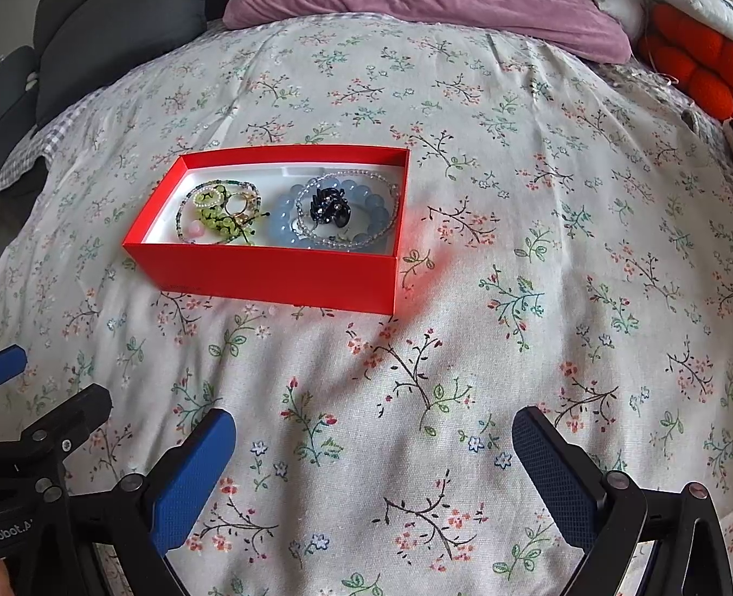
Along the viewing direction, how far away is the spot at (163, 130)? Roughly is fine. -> It's roughly 13 inches from the lens.
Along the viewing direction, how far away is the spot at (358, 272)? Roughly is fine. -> It's roughly 7 inches from the lens.
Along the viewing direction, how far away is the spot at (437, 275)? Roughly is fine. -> It's roughly 8 inches from the lens.
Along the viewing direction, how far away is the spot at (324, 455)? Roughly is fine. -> It's roughly 6 inches from the lens.
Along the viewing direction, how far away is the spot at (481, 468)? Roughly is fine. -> It's roughly 6 inches from the lens.
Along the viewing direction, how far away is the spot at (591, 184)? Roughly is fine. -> It's roughly 10 inches from the lens.
